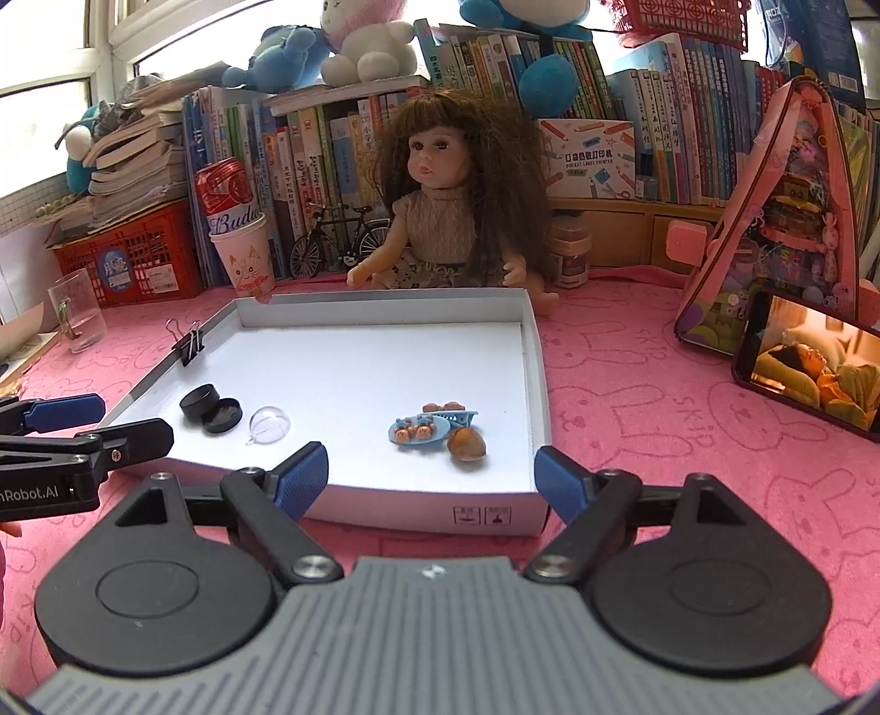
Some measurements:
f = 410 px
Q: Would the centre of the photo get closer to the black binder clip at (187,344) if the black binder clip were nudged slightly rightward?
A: yes
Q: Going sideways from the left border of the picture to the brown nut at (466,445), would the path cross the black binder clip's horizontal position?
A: yes
